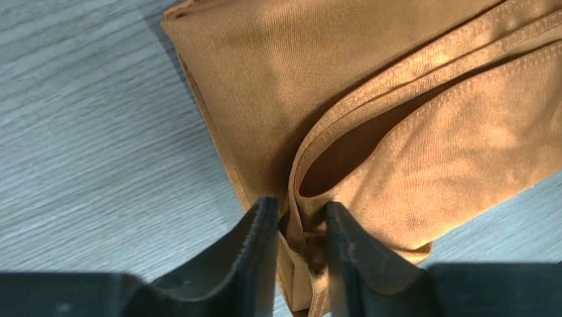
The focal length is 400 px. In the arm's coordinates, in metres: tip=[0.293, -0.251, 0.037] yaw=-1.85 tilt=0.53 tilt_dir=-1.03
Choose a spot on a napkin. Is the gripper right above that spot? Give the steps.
Napkin: pixel (389, 95)
Where the gripper would land: (297, 201)
Offset right in the picture: about 0.044 m
Offset up in the picture: about 0.034 m
Picture right, in the arm's axes = (cos(yaw), sin(yaw)) = (cos(-1.85), sin(-1.85)) = (-0.276, -0.961)
Picture up, in the arm's axes = (-sin(yaw), cos(yaw)) = (0.961, -0.276)
Move = offset right * picture right + offset up * picture up = 0.044 * (-0.276, -0.961) + 0.034 * (0.961, -0.276) = (0.021, -0.052) m
New position = tip + move = (0.293, -0.251) + (0.021, -0.052) = (0.314, -0.303) m
Length of the move = sqrt(0.021^2 + (-0.052)^2) = 0.056 m
Lined up (within 0.02 m)? 0.056 >= 0.02, so no
